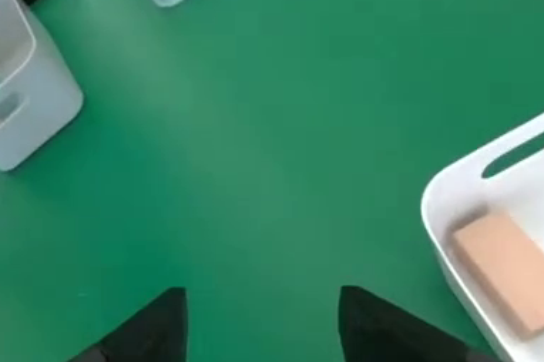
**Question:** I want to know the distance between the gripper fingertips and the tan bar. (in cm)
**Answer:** 18.4

